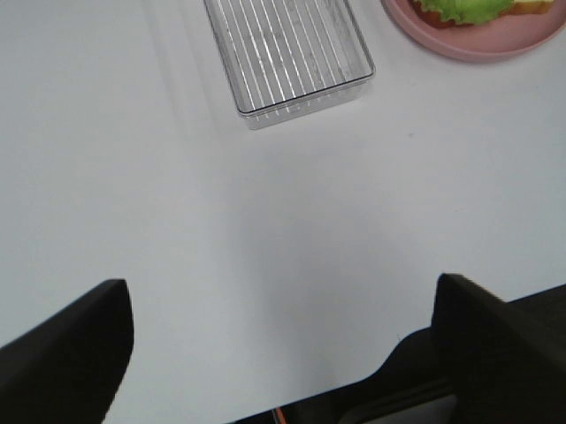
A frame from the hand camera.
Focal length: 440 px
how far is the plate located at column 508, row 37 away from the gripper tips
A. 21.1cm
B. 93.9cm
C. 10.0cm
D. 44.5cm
D.

